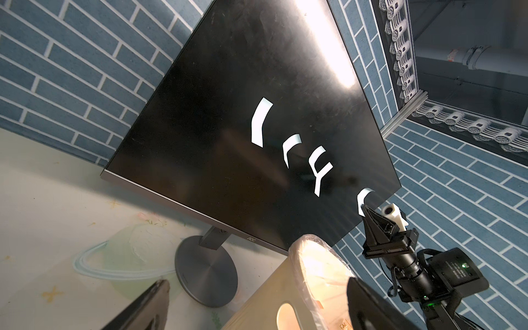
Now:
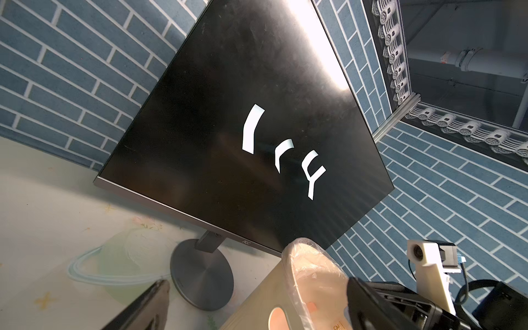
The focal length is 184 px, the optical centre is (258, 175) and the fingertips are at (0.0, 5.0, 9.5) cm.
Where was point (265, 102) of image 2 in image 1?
[273, 96]
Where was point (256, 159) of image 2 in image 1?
[263, 154]
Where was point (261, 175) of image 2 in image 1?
[267, 170]
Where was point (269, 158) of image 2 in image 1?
[277, 153]
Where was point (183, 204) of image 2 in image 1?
[189, 199]
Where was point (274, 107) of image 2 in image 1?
[282, 101]
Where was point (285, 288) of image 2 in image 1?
[294, 284]
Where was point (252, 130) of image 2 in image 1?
[260, 124]
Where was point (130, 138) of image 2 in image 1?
[137, 132]
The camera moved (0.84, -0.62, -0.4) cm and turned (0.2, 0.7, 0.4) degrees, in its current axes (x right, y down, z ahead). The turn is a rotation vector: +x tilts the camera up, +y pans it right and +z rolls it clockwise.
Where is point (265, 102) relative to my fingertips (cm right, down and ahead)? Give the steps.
In image 1: (273, 96)
Lens distortion: small
With the camera's turn undone = (273, 96) rotated by (-0.2, -0.7, -0.4) degrees = (270, 97)
Disparity in x = 270 - 265 = 5 px, too small to triangulate
Depth by eye ≈ 27.9 cm
Right of the camera ≈ 1.0 cm
Down from the camera ≈ -10.4 cm
From the fingertips = (right, down, depth) - fingertips = (1.0, -10.4, 27.9) - (0.0, 5.0, 9.5) = (1.0, -15.4, 18.4) cm
If I closed now, would that point be between the fingertips? no
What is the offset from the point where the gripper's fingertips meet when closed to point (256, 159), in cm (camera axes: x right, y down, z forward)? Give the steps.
In image 1: (263, 154)
Lens distortion: small
With the camera's turn undone = (263, 154) rotated by (-0.2, -0.7, -0.4) degrees = (261, 155)
Disparity in x = 261 - 256 = 5 px, too small to triangulate
Depth by eye ≈ 32.8 cm
Right of the camera ≈ -0.2 cm
Down from the camera ≈ -2.7 cm
From the fingertips = (right, down, depth) - fingertips = (-0.2, -2.7, 32.8) - (0.0, 5.0, 9.5) = (-0.2, -7.7, 23.3) cm
If I closed now, would that point be between the fingertips? no
